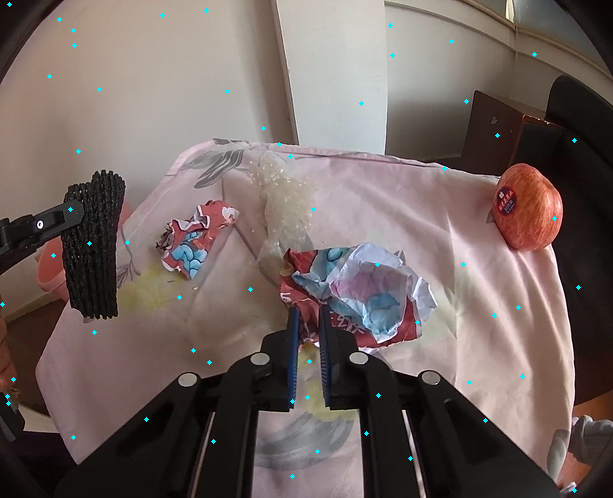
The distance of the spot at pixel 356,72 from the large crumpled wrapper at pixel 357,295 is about 59.6 cm.
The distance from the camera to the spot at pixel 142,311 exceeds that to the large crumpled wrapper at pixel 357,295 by 3.5 cm.
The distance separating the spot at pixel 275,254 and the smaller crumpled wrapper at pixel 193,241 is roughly 7.4 cm.
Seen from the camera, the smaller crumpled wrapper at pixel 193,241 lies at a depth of 18.8 cm.
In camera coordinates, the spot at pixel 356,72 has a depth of 46.6 cm.
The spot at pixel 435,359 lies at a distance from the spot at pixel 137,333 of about 22.9 cm.
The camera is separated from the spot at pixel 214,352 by 14.4 cm.
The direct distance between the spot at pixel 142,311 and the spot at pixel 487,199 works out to 35.7 cm.
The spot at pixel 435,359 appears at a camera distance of 12.5 cm.
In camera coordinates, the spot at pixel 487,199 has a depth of 19.4 cm.
